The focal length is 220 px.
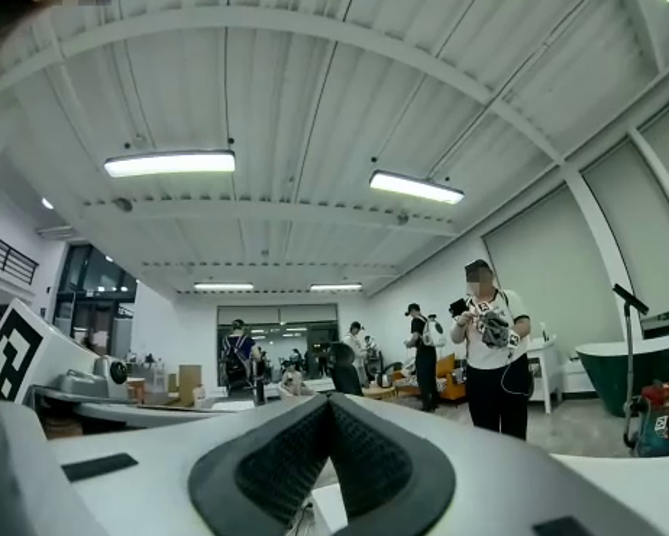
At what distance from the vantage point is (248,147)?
190.2cm

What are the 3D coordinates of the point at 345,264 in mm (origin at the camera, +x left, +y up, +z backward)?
(-240, 82, -4819)

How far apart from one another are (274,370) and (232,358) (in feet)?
9.099

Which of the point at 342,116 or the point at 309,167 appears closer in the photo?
the point at 342,116

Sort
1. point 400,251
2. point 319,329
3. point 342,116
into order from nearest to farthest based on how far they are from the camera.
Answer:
point 342,116 < point 400,251 < point 319,329

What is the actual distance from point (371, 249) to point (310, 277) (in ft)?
5.185

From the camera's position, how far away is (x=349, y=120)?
1.781 m

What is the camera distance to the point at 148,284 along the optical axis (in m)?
4.128

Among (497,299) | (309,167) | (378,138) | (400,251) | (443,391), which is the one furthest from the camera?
(400,251)

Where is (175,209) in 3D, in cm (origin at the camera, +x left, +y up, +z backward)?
(189.9, 74.0, -227.9)

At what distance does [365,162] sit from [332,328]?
4067 millimetres

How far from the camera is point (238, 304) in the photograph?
5.226 meters

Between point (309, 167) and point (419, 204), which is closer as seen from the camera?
point (309, 167)

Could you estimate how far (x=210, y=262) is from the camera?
4024 mm

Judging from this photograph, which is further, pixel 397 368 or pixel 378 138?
pixel 397 368

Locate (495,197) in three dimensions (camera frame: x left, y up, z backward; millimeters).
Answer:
(-2332, 1057, -2737)

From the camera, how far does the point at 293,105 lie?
1.589 meters

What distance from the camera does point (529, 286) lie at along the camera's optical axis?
8.183 feet

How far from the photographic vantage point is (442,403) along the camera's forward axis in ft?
9.463

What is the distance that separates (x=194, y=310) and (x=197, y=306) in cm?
13.7

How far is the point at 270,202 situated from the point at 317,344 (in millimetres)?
3697

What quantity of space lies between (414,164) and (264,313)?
15.117 feet

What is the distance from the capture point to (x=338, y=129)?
6.099 feet
